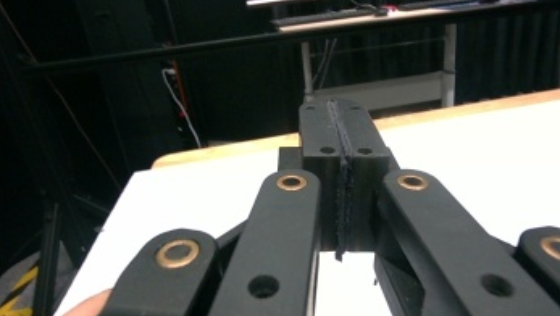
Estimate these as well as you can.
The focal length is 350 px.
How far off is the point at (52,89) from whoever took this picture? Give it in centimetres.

Around 126.0 cm.

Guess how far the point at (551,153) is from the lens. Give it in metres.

It's 0.354 m away.

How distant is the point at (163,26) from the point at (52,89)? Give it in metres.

Close to 0.939 m.

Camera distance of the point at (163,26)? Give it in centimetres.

That's 203.3 cm.

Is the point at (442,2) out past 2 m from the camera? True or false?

false

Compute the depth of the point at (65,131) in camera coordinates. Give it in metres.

Close to 1.306 m.

